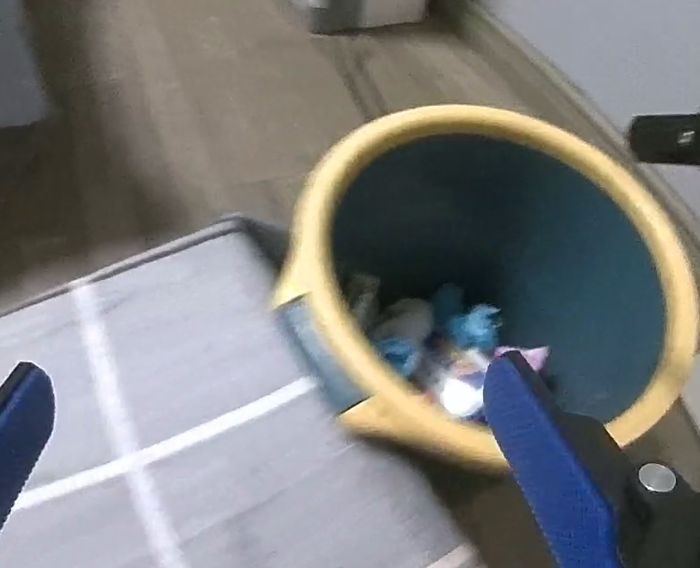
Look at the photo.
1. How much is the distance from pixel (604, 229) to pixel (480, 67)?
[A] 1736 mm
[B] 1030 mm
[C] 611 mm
C
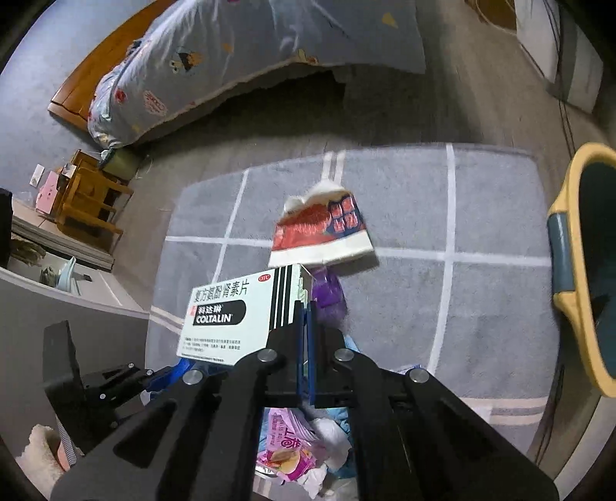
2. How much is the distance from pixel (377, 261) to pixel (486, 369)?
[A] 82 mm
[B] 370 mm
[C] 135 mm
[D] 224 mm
C
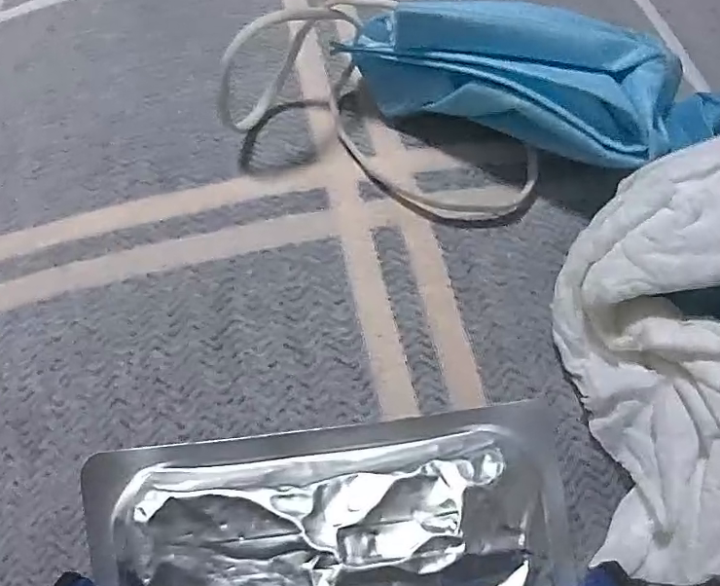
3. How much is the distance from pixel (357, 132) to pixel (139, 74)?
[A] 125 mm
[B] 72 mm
B
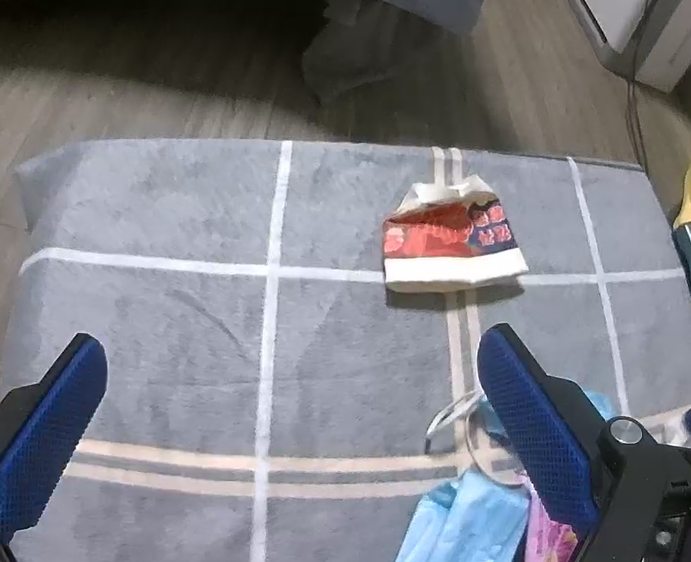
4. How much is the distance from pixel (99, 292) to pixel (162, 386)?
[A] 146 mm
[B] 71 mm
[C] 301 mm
B
